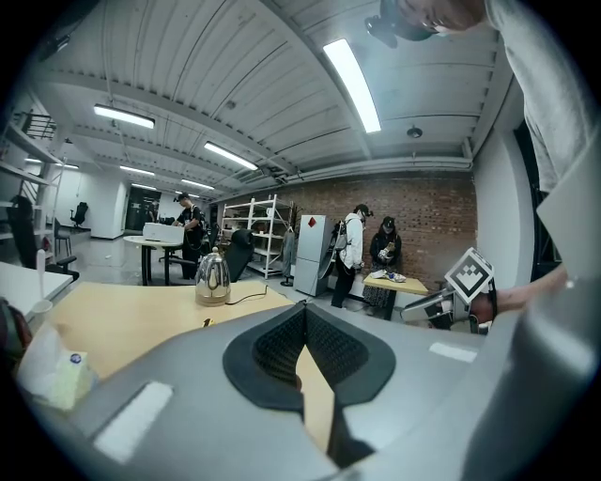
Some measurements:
depth of the surface at (243, 148)
In feet, please. A rough figure will do. Reply in plain English.
Answer:
Maybe 9 feet.
depth of the surface at (300, 249)
In feet, please. A rough figure will do. Reply in plain English.
Answer:
Maybe 9 feet.
depth of the surface at (310, 150)
In feet, please. A rough figure will do. Reply in plain English.
Answer:
Maybe 9 feet.
depth of the surface at (337, 111)
In feet, please. A rough figure will do. Reply in plain English.
Answer:
Maybe 5 feet.
depth of the surface at (266, 126)
In feet, please. A rough figure will do. Reply in plain English.
Answer:
Maybe 7 feet.
